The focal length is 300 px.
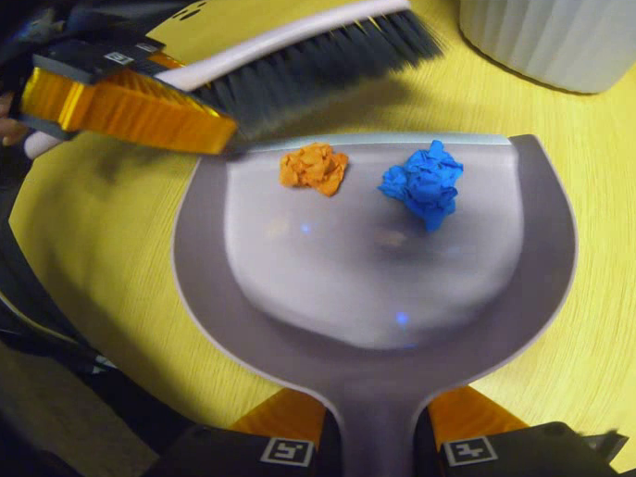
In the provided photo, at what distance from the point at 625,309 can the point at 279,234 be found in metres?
0.241

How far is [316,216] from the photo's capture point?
0.575 ft

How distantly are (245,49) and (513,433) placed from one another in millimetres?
201

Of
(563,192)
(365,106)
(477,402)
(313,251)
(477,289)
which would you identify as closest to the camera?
(477,402)

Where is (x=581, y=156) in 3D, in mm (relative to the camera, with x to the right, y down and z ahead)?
(196, -74, 151)

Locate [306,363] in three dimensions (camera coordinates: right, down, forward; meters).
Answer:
(-0.007, 0.067, 0.129)

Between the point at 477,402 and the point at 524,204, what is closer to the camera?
the point at 477,402

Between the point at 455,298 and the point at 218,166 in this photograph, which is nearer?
the point at 455,298

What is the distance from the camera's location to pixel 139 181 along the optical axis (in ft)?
0.804

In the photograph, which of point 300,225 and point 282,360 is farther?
point 300,225

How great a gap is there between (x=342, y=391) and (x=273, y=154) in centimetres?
15.6

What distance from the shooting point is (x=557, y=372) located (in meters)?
0.117

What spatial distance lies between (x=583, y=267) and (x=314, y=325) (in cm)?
17.3

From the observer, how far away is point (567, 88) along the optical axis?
155 millimetres

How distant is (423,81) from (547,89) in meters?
0.120

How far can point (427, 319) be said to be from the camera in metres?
0.142

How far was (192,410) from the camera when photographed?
0.543ft

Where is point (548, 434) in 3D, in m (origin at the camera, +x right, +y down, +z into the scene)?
(0.063, 0.067, 0.048)

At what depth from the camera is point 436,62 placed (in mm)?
210

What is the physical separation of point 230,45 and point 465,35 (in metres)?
0.285

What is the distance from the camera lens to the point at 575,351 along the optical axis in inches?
4.61

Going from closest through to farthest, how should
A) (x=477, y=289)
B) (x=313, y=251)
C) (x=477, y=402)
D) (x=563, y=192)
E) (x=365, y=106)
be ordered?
(x=477, y=402) → (x=563, y=192) → (x=477, y=289) → (x=313, y=251) → (x=365, y=106)

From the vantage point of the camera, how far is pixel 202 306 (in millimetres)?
132
